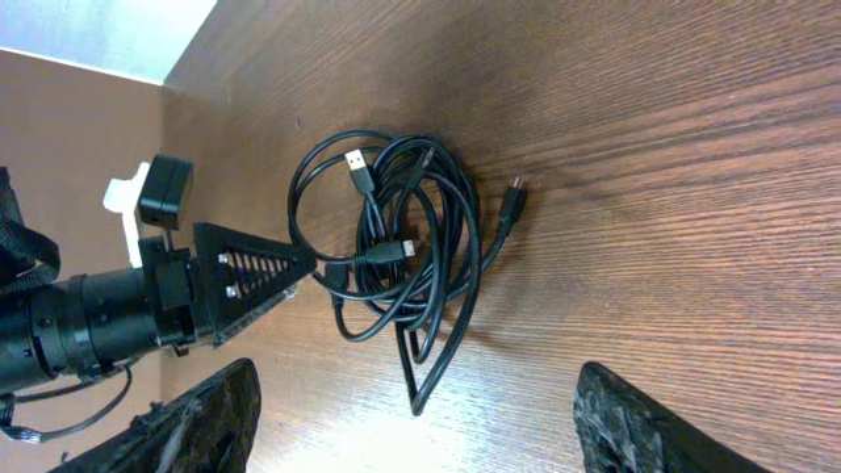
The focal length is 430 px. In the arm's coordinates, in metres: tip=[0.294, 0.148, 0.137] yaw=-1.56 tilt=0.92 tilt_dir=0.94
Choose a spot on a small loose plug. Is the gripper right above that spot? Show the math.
Small loose plug: pixel (515, 197)
Where the gripper would land: (651, 326)
Offset right in the image ≈ -0.067 m
Offset up in the image ≈ 0.067 m
Image right, in the arm's axes = (cos(yaw), sin(yaw)) = (cos(-1.56), sin(-1.56)) = (0.011, -1.000)
Image up, in the arm's axes = (-sin(yaw), cos(yaw)) = (1.000, 0.011)
Move = offset right × image right + offset up × image up = -0.067 × (0.011, -1.000) + 0.067 × (1.000, 0.011) = (0.066, 0.068) m
New position = tip + move = (0.294, 0.148) + (0.066, 0.068) = (0.360, 0.216) m
Length of the move = √(0.066² + 0.068²) = 0.095 m
Lined up (within 0.02 m)? 0.095 ≥ 0.02, so no
